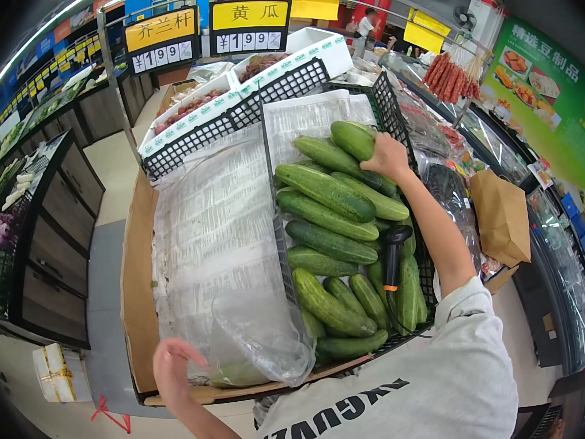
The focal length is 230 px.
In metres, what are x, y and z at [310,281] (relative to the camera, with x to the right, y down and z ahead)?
(0.035, 0.124, 0.435)

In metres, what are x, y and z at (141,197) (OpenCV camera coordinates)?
(-0.515, -0.075, 0.639)

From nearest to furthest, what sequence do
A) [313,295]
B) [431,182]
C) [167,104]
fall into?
[313,295] < [431,182] < [167,104]

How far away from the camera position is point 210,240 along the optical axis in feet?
1.94

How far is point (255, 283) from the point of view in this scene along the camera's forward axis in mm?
520

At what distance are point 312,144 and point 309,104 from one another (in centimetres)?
20.6

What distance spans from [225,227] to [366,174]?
383mm

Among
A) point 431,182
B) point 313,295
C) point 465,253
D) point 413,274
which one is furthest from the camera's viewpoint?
point 431,182

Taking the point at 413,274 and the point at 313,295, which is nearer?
the point at 313,295

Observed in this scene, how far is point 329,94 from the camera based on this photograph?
586 mm

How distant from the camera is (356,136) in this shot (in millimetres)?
447

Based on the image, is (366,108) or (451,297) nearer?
(451,297)

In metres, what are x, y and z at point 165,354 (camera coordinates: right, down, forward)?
(-0.160, 0.164, 0.208)

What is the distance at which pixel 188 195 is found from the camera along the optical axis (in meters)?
0.71

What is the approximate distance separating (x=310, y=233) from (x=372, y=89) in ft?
1.94

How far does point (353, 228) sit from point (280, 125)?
1.166 feet

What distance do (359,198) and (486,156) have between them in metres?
2.24

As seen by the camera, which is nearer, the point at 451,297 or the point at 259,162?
the point at 451,297

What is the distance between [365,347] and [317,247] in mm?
264

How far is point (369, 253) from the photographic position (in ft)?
1.59

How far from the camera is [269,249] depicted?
21.05 inches

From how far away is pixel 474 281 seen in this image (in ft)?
0.74

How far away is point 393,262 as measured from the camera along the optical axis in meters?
0.48
